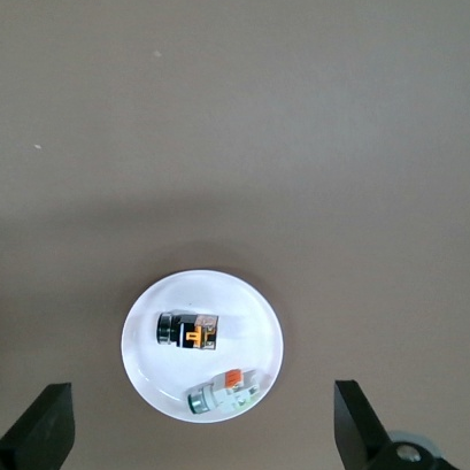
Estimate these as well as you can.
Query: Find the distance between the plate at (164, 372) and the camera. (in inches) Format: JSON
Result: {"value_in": 20.7}
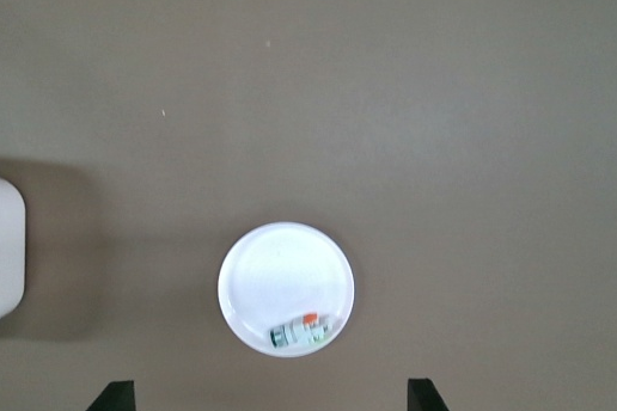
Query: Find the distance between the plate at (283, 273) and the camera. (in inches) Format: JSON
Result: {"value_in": 25.2}
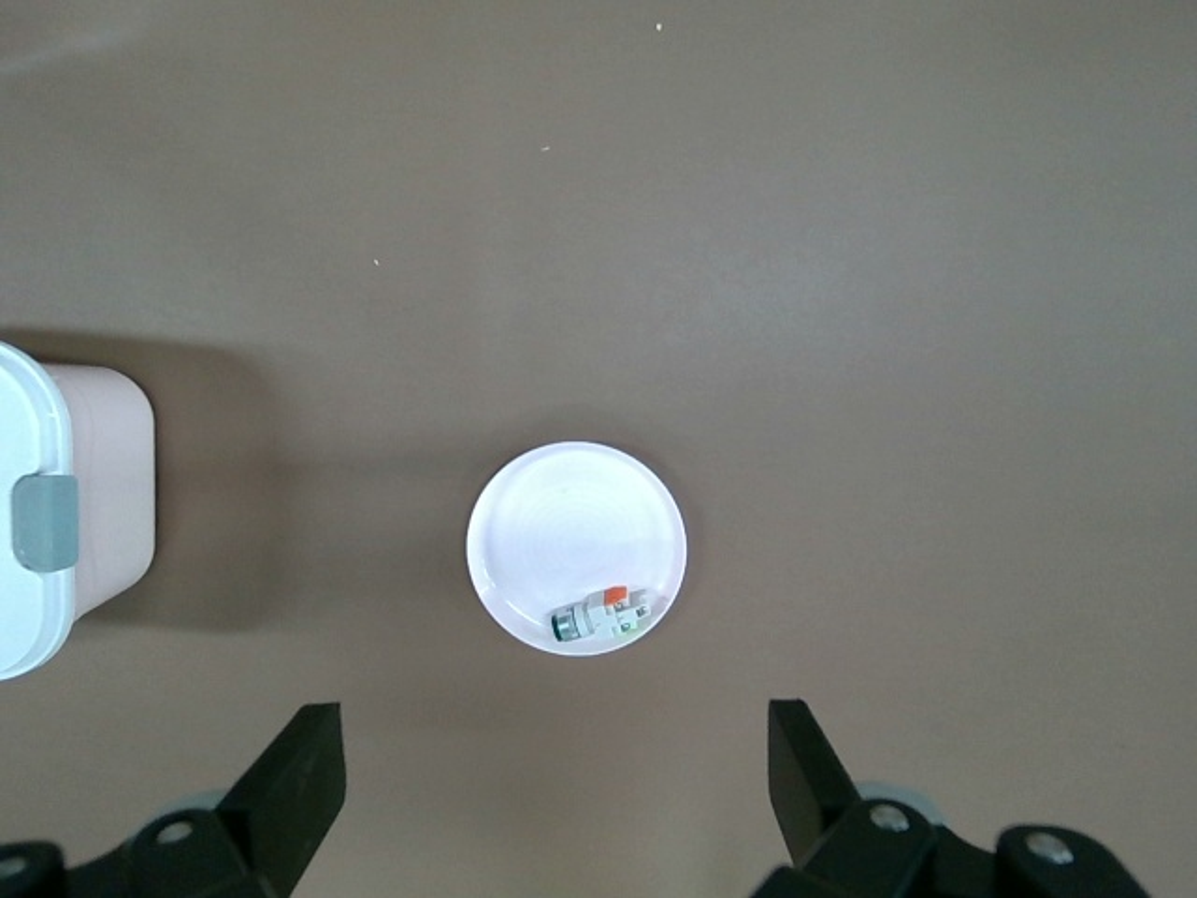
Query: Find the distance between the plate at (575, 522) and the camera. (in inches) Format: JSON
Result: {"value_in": 24.4}
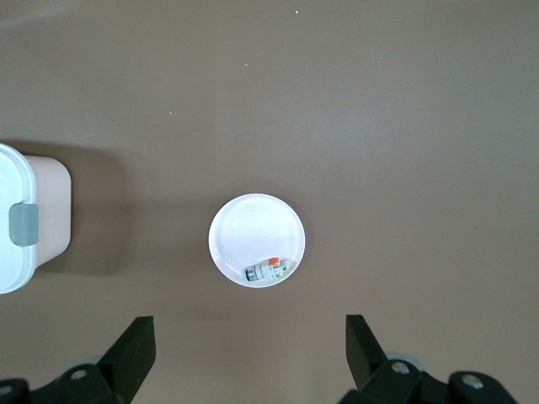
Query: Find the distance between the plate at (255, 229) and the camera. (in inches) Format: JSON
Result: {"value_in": 25.0}
